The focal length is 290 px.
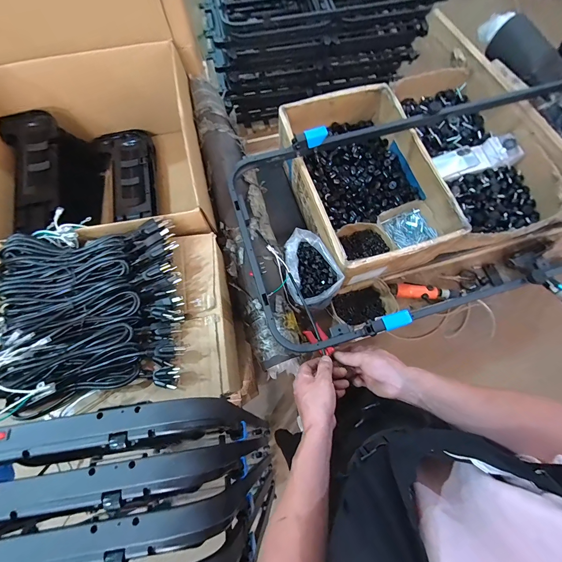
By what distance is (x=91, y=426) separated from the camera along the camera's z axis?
1.265 ft

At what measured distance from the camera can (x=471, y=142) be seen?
966mm

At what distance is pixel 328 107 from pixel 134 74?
578 millimetres

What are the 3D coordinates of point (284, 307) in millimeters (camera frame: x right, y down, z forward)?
(7, 60, 644)

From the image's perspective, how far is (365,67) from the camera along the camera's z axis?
1.929m

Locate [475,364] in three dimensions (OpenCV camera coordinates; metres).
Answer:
(0.940, 0.405, 1.386)

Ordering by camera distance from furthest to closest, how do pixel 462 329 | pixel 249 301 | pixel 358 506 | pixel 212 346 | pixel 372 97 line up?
pixel 462 329 > pixel 372 97 > pixel 249 301 > pixel 212 346 > pixel 358 506

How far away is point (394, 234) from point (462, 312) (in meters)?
0.790

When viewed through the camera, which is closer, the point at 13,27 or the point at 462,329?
the point at 13,27

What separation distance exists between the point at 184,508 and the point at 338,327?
1.266 feet

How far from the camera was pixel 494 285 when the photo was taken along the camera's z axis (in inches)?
34.71

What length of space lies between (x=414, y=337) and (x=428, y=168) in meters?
0.932

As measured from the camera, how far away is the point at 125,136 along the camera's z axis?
3.114ft

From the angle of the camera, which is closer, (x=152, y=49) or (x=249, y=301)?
(x=249, y=301)

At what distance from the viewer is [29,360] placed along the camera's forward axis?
1.658ft

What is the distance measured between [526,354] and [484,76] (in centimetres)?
120.0

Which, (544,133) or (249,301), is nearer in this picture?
(249,301)

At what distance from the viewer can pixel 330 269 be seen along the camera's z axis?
0.706 meters

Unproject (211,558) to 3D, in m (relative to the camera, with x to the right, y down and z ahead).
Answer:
(-0.098, 0.392, 0.405)

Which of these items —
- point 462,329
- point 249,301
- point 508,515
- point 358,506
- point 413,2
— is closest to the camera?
point 508,515

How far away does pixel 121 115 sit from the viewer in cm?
91.6

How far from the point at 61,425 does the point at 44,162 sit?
0.773 meters

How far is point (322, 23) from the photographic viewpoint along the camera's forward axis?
54.26 inches
